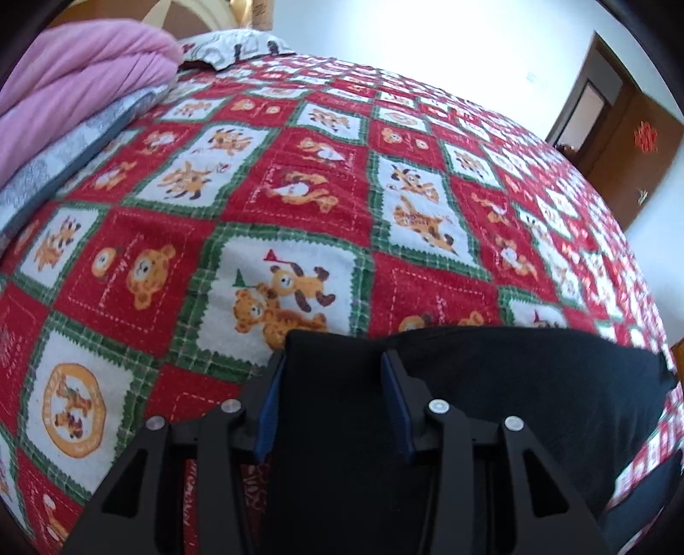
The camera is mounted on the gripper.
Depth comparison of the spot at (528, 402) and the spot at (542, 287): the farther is the spot at (542, 287).
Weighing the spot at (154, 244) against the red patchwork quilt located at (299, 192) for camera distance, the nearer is the spot at (154, 244).
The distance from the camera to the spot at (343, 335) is 11.8 cm.
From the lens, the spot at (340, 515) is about 7.5 cm away.
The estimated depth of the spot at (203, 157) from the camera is 19.0 cm.
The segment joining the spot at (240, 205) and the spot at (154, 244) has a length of 6.1 cm.
